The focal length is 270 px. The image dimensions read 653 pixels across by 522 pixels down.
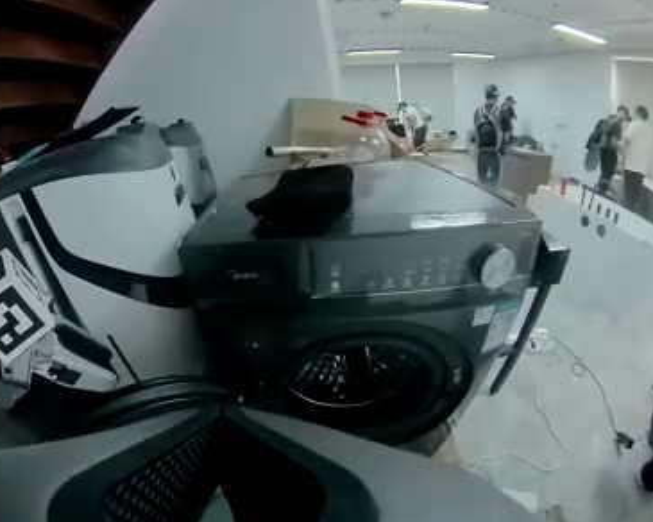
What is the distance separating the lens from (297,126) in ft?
4.759

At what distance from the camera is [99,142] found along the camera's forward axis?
440mm

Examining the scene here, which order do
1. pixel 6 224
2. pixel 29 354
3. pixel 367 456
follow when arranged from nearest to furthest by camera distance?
pixel 367 456 → pixel 29 354 → pixel 6 224

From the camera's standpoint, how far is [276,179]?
706 mm

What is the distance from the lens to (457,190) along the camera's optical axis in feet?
1.763

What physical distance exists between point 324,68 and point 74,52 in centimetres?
141.2

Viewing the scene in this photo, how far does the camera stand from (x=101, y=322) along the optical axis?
50.1cm

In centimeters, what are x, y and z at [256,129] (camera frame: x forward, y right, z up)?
(153.5, -38.3, 81.1)

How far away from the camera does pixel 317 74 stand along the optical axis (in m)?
1.465

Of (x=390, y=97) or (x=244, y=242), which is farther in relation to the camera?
(x=390, y=97)

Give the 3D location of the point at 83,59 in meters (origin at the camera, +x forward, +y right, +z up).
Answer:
(0.885, -1.207, 1.180)

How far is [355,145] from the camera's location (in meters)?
1.084

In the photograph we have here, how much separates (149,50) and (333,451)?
6.353 ft

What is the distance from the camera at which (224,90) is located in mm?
1375

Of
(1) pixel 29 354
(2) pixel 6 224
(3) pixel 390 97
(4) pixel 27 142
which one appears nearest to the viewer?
(1) pixel 29 354

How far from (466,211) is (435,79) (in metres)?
6.834

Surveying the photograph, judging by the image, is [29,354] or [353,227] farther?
[353,227]

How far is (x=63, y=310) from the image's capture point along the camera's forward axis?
1.463ft

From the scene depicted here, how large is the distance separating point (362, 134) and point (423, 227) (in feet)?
2.659

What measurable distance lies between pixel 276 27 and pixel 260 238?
1.579 metres

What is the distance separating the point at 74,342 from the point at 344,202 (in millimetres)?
412

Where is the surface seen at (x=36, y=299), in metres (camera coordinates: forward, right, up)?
(0.139, -0.238, -0.031)

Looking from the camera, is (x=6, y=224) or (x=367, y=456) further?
(x=6, y=224)
